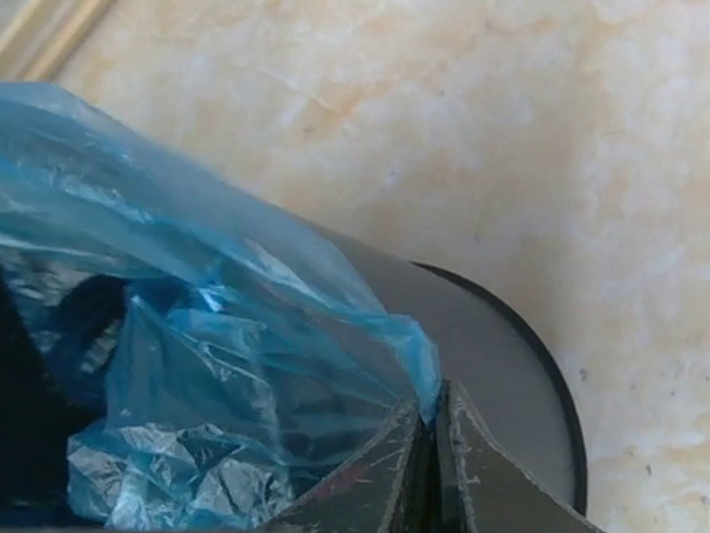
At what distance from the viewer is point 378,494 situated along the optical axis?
0.087 m

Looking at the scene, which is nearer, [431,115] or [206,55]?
[431,115]

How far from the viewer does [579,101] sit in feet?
1.238

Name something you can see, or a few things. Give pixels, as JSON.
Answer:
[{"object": "bin wall", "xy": [503, 361]}]

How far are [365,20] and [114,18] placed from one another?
20.2cm

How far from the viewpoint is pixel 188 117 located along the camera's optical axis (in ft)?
1.625

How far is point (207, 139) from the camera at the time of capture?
485 mm

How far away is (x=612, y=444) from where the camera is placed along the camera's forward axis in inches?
13.33

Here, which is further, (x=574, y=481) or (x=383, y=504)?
(x=574, y=481)

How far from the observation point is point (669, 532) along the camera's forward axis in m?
0.320

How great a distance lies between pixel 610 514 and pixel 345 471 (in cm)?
28.5

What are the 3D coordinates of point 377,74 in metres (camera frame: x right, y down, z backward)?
(0.015, -0.115, -0.436)

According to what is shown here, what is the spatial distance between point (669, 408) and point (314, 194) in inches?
9.37

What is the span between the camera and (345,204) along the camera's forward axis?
431 mm

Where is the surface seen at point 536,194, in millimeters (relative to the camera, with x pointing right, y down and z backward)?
(99, -39, -379)

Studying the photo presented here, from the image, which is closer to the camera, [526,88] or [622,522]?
[622,522]

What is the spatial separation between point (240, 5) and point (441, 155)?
0.608 feet

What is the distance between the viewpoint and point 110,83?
532mm
